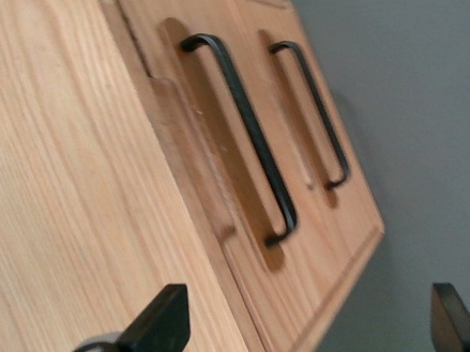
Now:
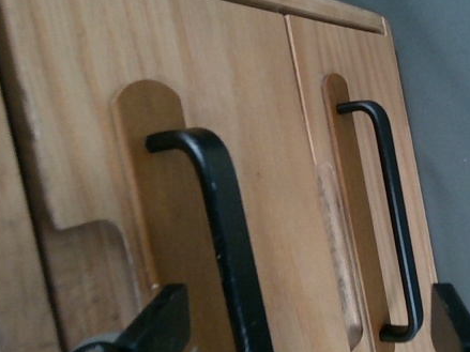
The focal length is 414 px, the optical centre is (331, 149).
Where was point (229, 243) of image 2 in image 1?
[233, 81]
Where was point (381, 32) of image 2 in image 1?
[289, 9]
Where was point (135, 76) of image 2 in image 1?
[166, 16]
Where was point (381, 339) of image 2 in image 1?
[328, 189]
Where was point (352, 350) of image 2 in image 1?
[311, 193]
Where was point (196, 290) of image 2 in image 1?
[217, 120]
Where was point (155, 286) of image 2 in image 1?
[201, 113]
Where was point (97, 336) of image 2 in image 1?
[181, 126]
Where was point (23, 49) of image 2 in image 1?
out of view
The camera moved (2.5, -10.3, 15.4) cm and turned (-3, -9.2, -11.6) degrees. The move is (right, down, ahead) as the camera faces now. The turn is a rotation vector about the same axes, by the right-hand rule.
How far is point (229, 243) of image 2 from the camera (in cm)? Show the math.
In image 1: (233, 81)
Lens distortion: small
Corrected for the turn = (233, 81) rotated by (3, 9.2, 11.6) degrees = (318, 49)
Disparity in y = 49 - 243 = -194 px
Pixels from centre = 49 - 149 = -100 px
Depth = (focal length × move down - pixels from centre × move ahead) / disparity = (414 × (-10.3) - (-100) × 15.4) / (-194) = (-4264.2 - (-1540)) / (-194) = -2724.2 / (-194) = 14.0 cm
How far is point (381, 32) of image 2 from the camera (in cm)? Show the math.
In image 1: (289, 9)
Lens distortion: small
Corrected for the turn = (289, 9) rotated by (3, 9.2, 11.6) degrees = (387, -15)
Disparity in y = -15 - 32 = -47 px
Pixels from centre = -15 - 149 = -164 px
Depth = (focal length × move down - pixels from centre × move ahead) / disparity = (414 × (-10.3) - (-164) × 15.4) / (-47) = (-4264.2 - (-2525.6)) / (-47) = -1738.6 / (-47) = 37.0 cm
